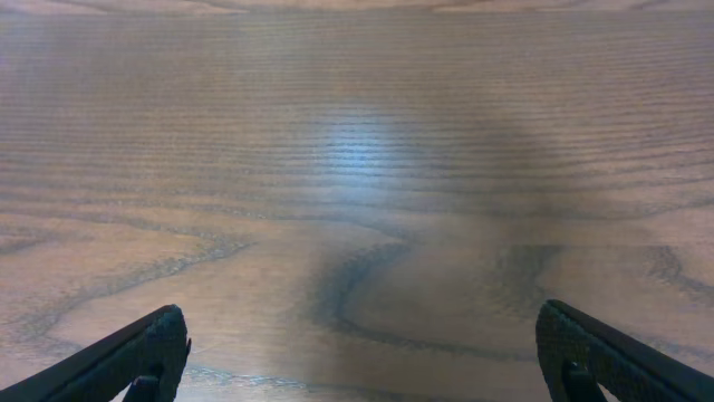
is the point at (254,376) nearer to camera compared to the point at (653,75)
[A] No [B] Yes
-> [B] Yes
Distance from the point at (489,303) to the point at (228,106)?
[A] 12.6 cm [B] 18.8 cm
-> [B] 18.8 cm
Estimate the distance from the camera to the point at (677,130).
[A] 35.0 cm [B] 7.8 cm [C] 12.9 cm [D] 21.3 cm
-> [D] 21.3 cm
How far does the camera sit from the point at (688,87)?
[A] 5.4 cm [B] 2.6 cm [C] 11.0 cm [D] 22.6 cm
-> [D] 22.6 cm
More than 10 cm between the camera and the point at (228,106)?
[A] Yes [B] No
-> [A] Yes
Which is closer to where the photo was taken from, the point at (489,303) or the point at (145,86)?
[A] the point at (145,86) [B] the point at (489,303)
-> [B] the point at (489,303)
